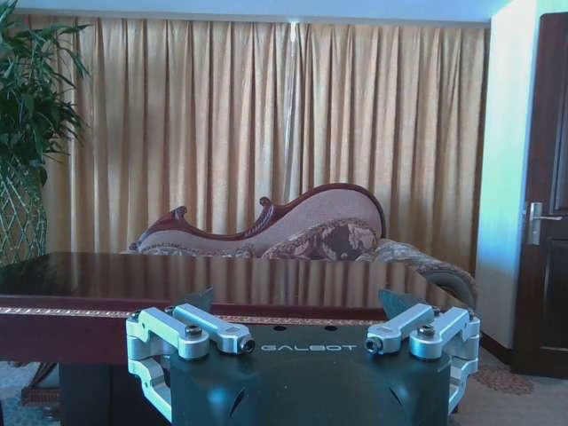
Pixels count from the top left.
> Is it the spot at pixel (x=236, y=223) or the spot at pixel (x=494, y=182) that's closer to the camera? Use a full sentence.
When the spot at pixel (x=236, y=223) and the spot at pixel (x=494, y=182) are compared by distance to the camera, the closer is the spot at pixel (x=494, y=182).
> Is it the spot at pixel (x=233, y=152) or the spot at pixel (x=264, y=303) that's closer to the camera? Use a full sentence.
When the spot at pixel (x=233, y=152) and the spot at pixel (x=264, y=303) are compared by distance to the camera, the closer is the spot at pixel (x=264, y=303).
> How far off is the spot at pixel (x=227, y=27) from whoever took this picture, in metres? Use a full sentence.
The spot at pixel (x=227, y=27) is at a depth of 2.8 m.
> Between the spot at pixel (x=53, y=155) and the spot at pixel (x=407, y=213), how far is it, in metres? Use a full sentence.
The distance separating the spot at pixel (x=407, y=213) and the spot at pixel (x=53, y=155) is roughly 3.0 m.
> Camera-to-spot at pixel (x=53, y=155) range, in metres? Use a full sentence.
The picture puts the spot at pixel (x=53, y=155) at a depth of 2.8 m.
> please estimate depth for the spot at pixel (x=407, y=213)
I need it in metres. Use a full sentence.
Relative to the camera, the spot at pixel (x=407, y=213) sits at a depth of 2.9 m.
